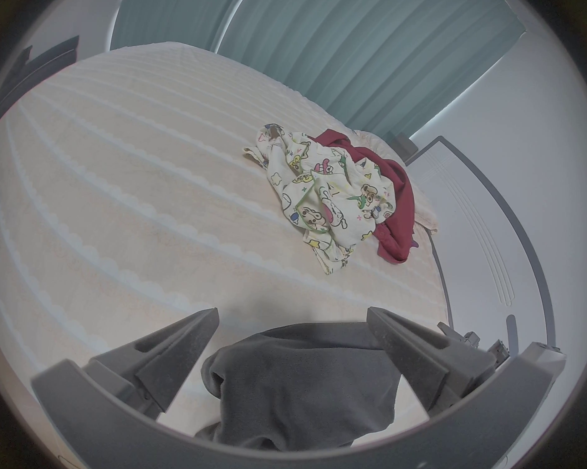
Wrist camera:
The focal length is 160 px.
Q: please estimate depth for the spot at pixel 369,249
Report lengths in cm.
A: 35.6 centimetres
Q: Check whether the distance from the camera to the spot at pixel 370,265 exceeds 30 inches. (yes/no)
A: no
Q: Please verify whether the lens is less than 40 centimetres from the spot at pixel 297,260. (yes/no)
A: yes
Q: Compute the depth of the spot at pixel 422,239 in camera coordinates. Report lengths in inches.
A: 26.0 inches
